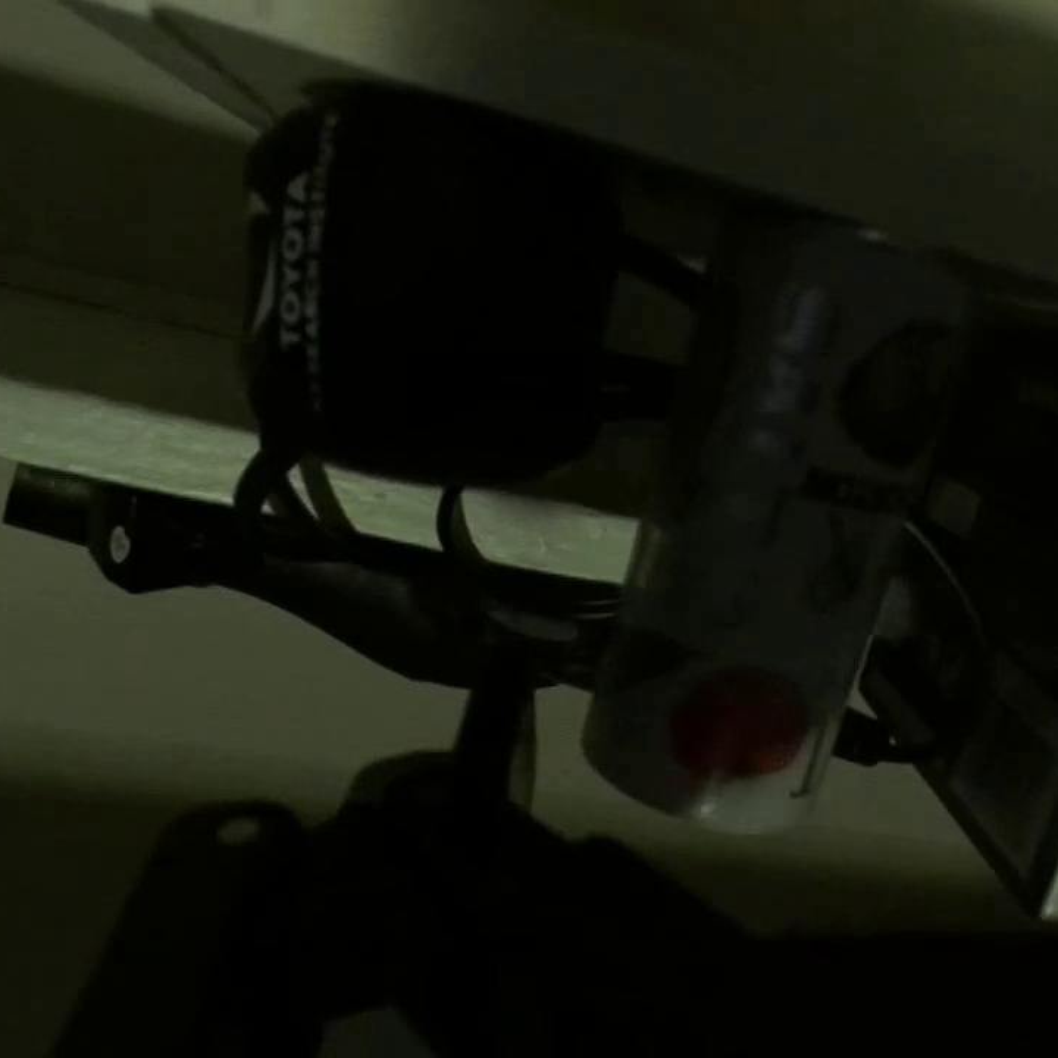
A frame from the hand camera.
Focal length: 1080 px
width of the small bottle: 3.6 centimeters.
the small bottle size along longest axis: 8.7 centimeters.
the small bottle depth estimate: 14.7 centimeters.
